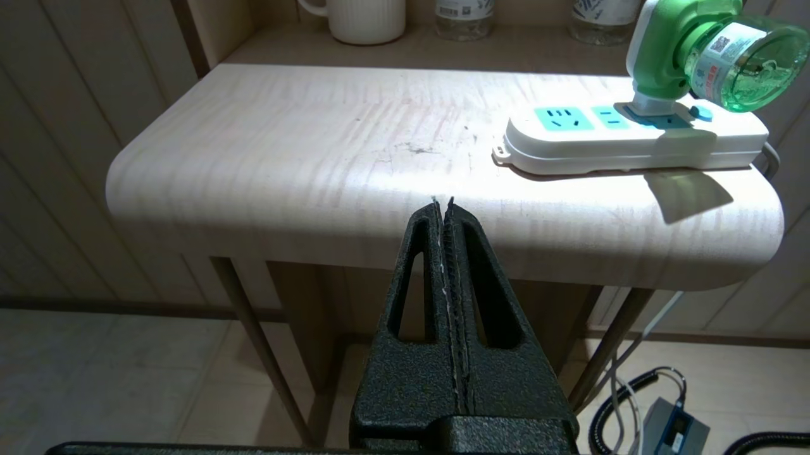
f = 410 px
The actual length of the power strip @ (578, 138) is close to 0.166 m.
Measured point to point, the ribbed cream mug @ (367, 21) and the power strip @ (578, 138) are 0.299 m apart.
